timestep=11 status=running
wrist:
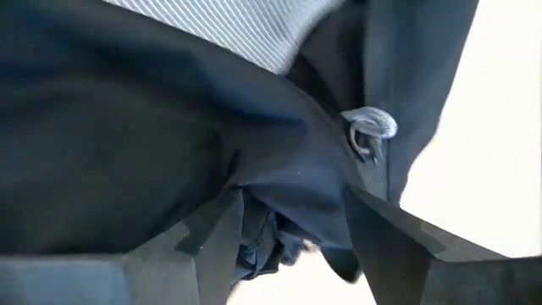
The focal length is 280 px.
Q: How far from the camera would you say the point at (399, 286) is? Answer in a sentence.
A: In this image, the depth of the point at (399, 286) is roughly 7.0 cm.
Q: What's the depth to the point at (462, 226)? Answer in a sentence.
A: In this image, the depth of the point at (462, 226) is roughly 25.3 cm.
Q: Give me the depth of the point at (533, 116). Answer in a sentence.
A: Looking through the camera, the point at (533, 116) is about 28.8 cm away.
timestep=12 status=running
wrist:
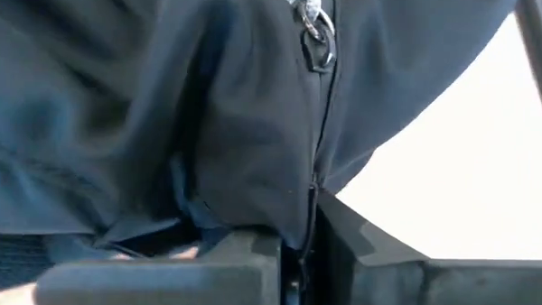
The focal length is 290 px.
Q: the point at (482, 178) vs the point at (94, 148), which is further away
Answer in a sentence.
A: Depth comparison of the point at (482, 178) and the point at (94, 148): the farther is the point at (482, 178).
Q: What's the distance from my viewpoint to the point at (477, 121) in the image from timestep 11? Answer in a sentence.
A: The depth of the point at (477, 121) in the image from timestep 11 is 26.1 cm.
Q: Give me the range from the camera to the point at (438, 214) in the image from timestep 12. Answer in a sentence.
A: Along the camera's viewing axis, the point at (438, 214) in the image from timestep 12 is 20.2 cm out.
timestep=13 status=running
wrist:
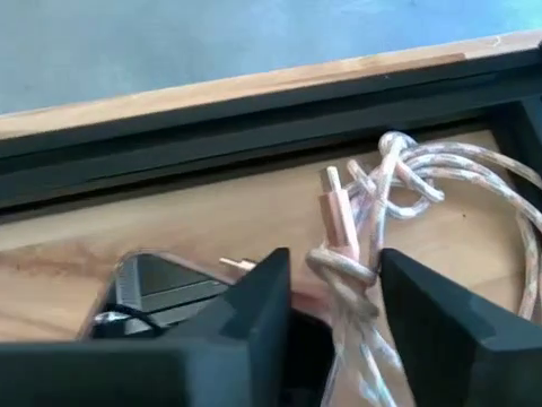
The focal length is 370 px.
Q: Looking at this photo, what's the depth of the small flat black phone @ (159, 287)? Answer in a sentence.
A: From the look of it, the small flat black phone @ (159, 287) is 12.7 cm from the camera.
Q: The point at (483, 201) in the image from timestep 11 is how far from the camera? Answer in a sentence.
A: The z-distance from the camera to the point at (483, 201) in the image from timestep 11 is 26.3 cm.
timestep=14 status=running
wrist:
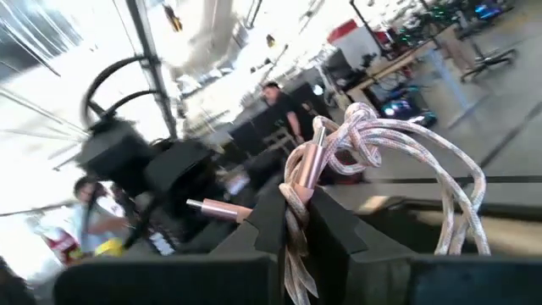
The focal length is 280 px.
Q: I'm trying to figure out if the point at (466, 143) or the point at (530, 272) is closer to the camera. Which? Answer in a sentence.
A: Looking at the point at (466, 143) and the point at (530, 272), what sits nearer the lens is the point at (530, 272).
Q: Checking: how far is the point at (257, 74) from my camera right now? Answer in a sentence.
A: From the viewpoint of this photo, the point at (257, 74) is 423.5 cm away.
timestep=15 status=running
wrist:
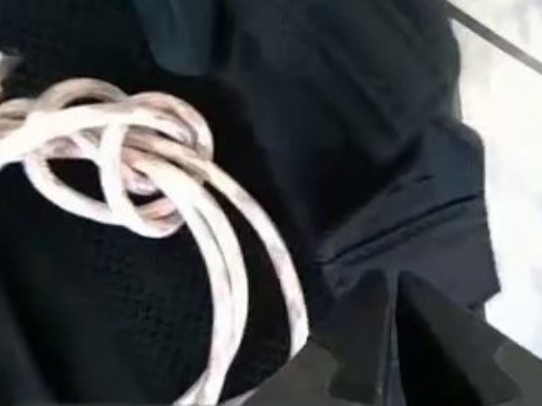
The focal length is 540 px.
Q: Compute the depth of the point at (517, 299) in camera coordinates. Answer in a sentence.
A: From where the picture was taken, the point at (517, 299) is about 175.1 cm away.
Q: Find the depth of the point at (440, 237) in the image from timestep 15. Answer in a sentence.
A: The range from the camera to the point at (440, 237) in the image from timestep 15 is 13.6 cm.
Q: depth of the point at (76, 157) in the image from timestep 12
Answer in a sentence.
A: Seen from the camera, the point at (76, 157) in the image from timestep 12 lies at a depth of 8.4 cm.
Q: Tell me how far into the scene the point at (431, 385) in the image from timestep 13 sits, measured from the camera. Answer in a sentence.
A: The distance from the camera to the point at (431, 385) in the image from timestep 13 is 7.1 cm.
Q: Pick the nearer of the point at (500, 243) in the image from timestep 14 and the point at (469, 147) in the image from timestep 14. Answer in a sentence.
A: Comparing the point at (500, 243) in the image from timestep 14 with the point at (469, 147) in the image from timestep 14, the nearer to the camera is the point at (500, 243) in the image from timestep 14.
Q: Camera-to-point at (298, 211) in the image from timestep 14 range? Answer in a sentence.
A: The distance from the camera to the point at (298, 211) in the image from timestep 14 is 8.9 cm.
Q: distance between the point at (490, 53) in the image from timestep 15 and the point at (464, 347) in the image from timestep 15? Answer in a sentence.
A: The distance separating the point at (490, 53) in the image from timestep 15 and the point at (464, 347) in the image from timestep 15 is roughly 223.7 cm.
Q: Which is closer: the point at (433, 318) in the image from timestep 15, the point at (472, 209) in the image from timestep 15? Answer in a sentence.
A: In the depth comparison of the point at (433, 318) in the image from timestep 15 and the point at (472, 209) in the image from timestep 15, the closer one is the point at (433, 318) in the image from timestep 15.
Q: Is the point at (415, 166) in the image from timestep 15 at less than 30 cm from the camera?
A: Yes.
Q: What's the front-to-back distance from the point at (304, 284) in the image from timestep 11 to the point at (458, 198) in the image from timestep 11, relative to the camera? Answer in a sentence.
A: Along the depth axis, the point at (458, 198) in the image from timestep 11 lies beyond the point at (304, 284) in the image from timestep 11 by 5.4 cm.
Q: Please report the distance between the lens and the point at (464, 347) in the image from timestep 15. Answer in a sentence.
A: The image puts the point at (464, 347) in the image from timestep 15 at a depth of 6.8 cm.
